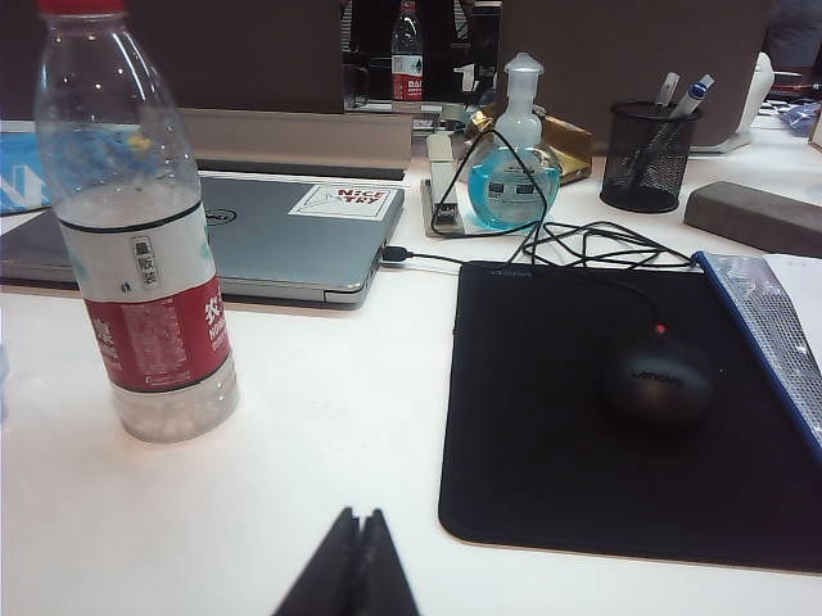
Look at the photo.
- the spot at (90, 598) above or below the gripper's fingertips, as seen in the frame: below
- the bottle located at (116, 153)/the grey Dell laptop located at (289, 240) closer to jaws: bottle
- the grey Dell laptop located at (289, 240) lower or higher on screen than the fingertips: higher
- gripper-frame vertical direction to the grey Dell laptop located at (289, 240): down
